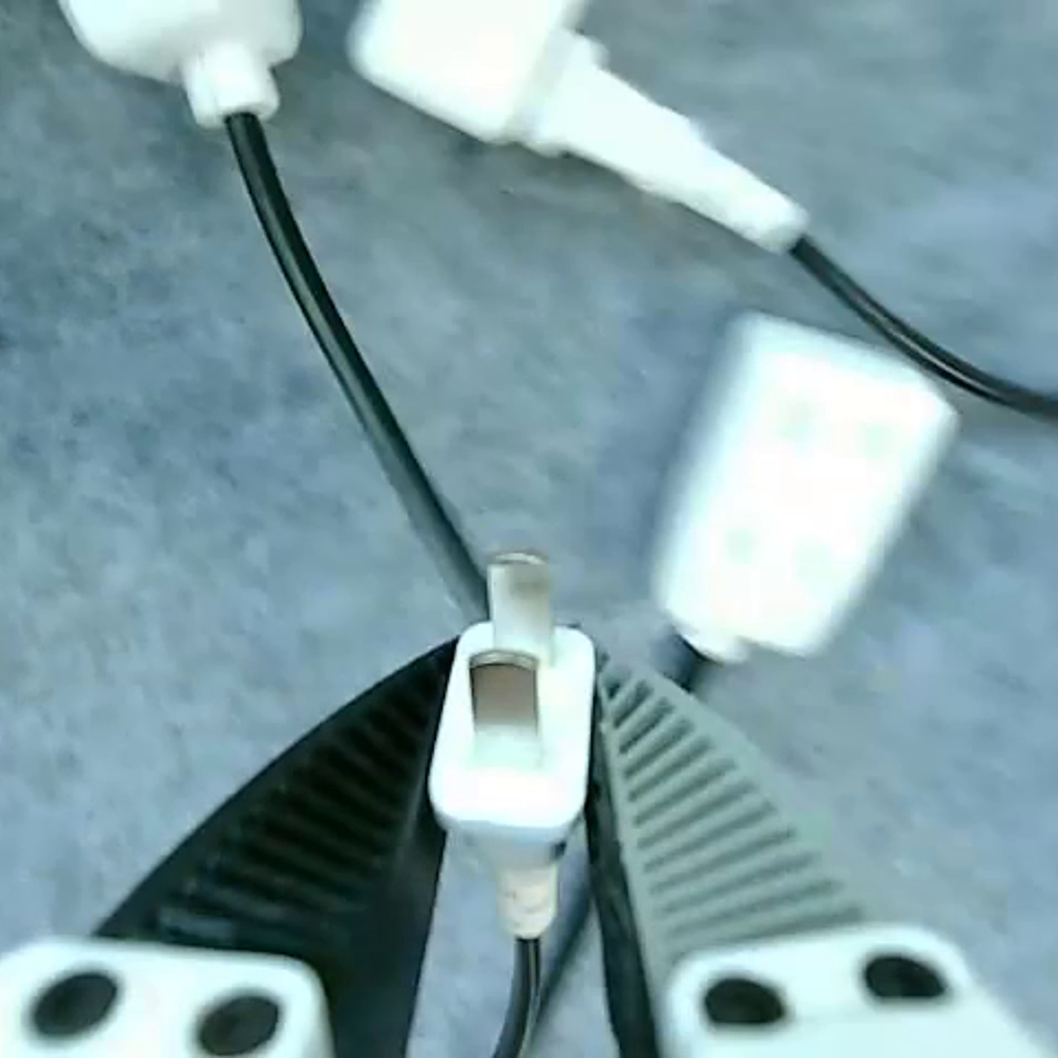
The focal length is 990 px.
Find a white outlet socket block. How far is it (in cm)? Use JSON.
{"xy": [796, 488], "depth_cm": 14.6}
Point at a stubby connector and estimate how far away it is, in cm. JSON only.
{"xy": [186, 34], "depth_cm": 11.7}
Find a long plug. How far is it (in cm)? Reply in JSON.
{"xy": [549, 100], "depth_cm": 11.8}
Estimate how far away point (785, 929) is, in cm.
8.1
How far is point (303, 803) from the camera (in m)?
0.096
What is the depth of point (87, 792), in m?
0.197
